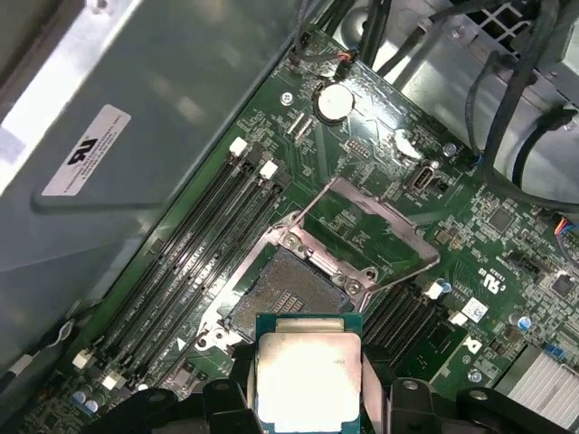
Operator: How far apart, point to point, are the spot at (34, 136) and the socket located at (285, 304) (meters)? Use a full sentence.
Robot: Going straight from the spot at (34, 136) to the socket located at (285, 304) covers 0.17 meters.
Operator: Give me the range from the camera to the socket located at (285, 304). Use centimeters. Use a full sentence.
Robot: Measured from the camera, the socket located at (285, 304) is 22 centimeters away.
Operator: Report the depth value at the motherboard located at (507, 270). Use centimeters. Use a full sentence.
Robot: In camera coordinates, the motherboard located at (507, 270) has a depth of 22 centimeters.
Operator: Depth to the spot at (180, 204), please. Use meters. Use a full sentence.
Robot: Relative to the camera, the spot at (180, 204) sits at a depth of 0.21 meters.
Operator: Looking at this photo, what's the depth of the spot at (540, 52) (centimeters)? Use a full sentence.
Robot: Looking through the camera, the spot at (540, 52) is about 14 centimeters away.
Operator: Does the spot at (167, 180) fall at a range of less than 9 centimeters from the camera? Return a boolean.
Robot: False
